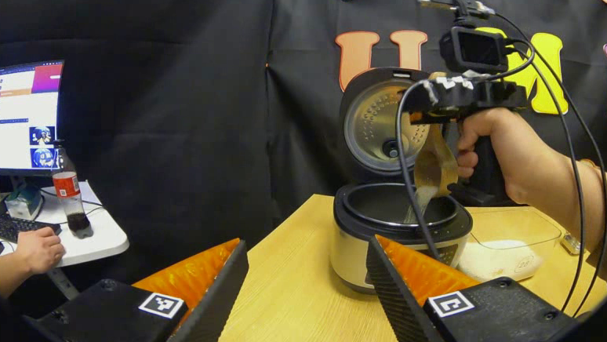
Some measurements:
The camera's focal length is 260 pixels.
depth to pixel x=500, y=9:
42 centimetres
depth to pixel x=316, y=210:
69 centimetres
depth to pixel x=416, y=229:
29 centimetres
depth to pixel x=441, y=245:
27 centimetres
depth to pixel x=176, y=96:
73 centimetres
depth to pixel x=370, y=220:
32 centimetres
